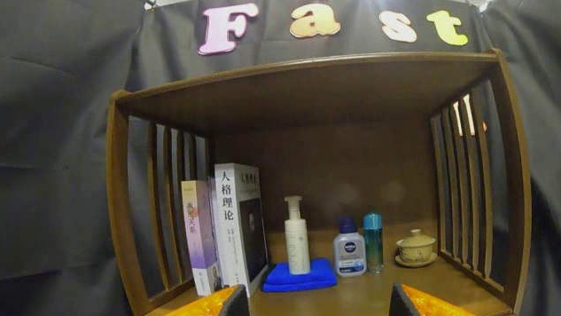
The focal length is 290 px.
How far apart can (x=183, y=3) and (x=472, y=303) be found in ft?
6.014

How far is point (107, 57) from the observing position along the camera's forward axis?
1.024 meters

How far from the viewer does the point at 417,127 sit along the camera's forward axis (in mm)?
615

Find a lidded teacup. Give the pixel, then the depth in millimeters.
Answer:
[416, 248], 488 millimeters

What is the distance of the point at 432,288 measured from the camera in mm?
383

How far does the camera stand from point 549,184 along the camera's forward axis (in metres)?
0.686

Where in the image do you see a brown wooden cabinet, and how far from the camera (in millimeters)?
(318, 109), 527 millimeters

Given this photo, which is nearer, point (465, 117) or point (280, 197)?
point (465, 117)

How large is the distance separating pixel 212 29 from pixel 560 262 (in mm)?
1907

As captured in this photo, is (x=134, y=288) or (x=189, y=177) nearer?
(x=134, y=288)

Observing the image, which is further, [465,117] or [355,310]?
[465,117]

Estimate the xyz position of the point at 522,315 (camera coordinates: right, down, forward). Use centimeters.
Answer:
(88.0, 67.6, 63.4)

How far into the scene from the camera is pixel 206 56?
130.5 cm

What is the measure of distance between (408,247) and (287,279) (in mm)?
240

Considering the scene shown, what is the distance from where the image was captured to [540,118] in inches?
31.47

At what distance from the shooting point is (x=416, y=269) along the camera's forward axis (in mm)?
484

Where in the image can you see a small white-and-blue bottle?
(350, 251)

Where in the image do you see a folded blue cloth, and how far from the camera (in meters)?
(288, 282), 0.473 meters

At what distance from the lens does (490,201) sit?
343 millimetres

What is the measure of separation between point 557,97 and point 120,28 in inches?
77.32

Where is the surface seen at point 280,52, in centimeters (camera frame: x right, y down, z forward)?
(-1.4, -54.8, 124.8)

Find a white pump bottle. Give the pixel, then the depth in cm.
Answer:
(297,238), 54.0 cm

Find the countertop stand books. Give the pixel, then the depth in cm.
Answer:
(225,229), 46.6 cm
